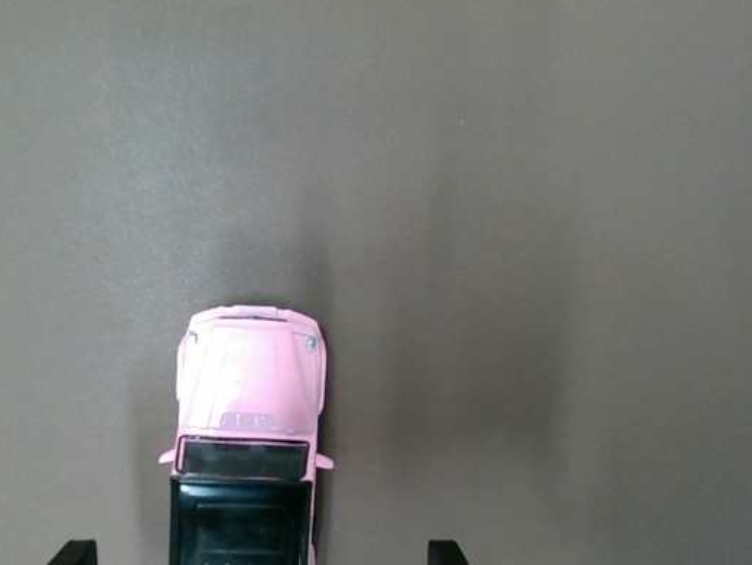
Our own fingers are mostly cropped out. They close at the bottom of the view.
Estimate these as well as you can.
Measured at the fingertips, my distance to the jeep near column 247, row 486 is 2 cm.
